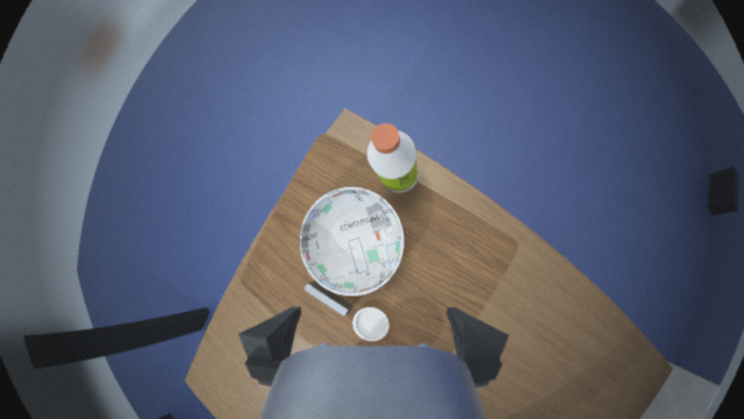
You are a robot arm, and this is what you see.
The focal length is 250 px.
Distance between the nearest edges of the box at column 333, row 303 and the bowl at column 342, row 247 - 1.9 cm
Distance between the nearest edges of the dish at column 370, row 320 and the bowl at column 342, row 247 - 3.6 cm
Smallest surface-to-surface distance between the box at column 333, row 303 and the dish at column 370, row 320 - 1.1 cm
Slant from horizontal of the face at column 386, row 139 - 0°
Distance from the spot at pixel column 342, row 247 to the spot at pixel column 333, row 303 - 9.1 cm
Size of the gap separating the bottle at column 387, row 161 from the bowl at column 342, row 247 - 2.0 cm
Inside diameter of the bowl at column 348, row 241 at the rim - 15.2 cm
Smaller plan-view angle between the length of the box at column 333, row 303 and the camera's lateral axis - 29°
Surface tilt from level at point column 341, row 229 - 0°
